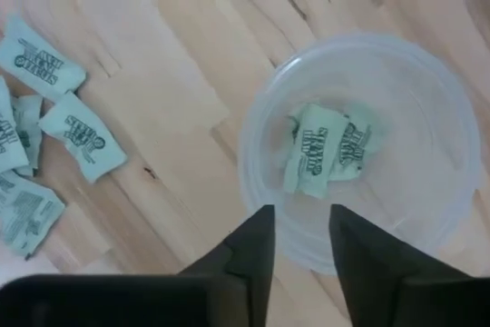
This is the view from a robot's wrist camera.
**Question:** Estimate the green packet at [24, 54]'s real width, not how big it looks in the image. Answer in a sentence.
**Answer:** The green packet at [24, 54] is roughly 3.2 cm across.

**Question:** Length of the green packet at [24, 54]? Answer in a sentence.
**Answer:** Measured end to end, the green packet at [24, 54] is approximately 5.9 cm.

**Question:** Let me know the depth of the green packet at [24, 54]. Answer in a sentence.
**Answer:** In camera coordinates, the green packet at [24, 54] has a depth of 20.6 cm.

